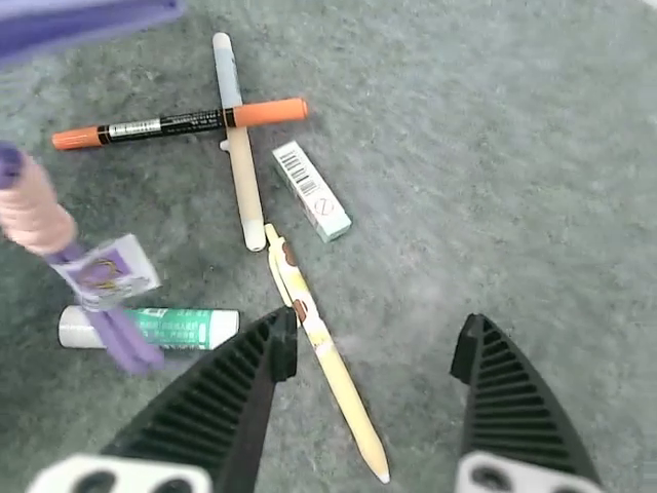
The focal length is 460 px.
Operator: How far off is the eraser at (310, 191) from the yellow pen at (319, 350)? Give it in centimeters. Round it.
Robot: 9 centimeters.
